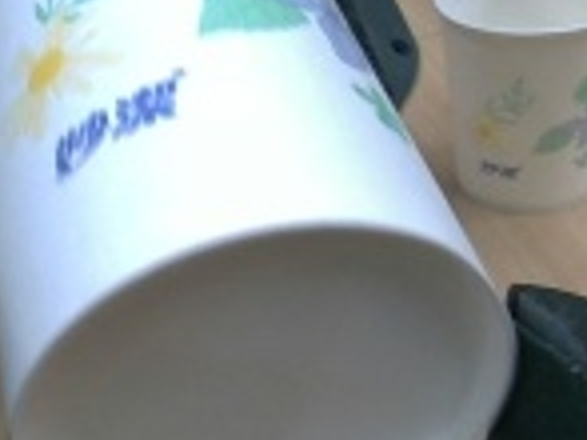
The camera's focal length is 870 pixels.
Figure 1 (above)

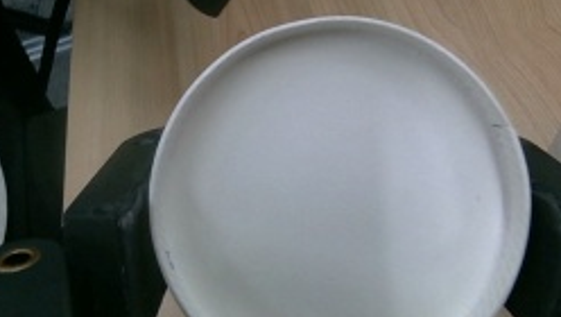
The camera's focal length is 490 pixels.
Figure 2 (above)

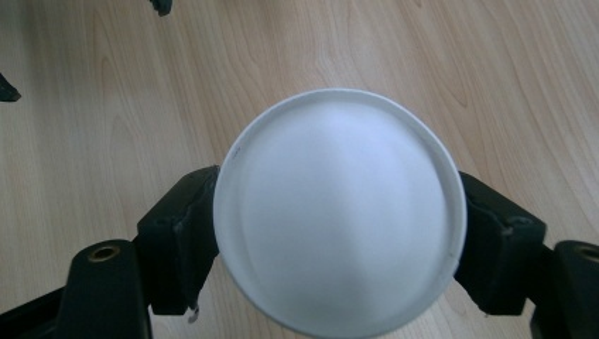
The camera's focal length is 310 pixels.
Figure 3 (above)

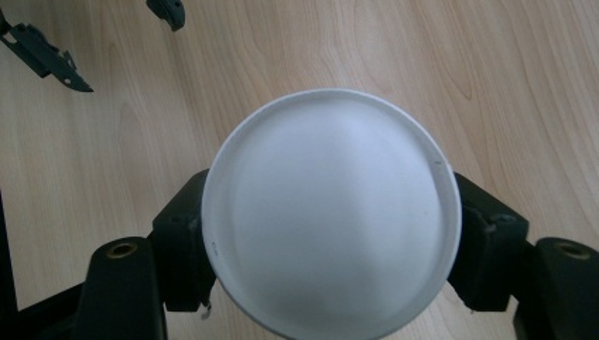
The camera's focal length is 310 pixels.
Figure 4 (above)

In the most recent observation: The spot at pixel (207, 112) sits 265 mm from the camera.
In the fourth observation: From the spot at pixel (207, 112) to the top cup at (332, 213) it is 219 mm.
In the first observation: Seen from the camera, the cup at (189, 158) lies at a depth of 86 mm.
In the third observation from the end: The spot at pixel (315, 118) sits 77 mm from the camera.
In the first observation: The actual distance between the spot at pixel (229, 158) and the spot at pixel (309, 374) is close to 25 mm.
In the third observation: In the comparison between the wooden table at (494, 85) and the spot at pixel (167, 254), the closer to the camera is the spot at pixel (167, 254).
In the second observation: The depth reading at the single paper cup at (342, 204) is 76 mm.
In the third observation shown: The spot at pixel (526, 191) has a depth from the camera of 238 mm.
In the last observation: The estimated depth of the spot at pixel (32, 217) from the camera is 266 mm.
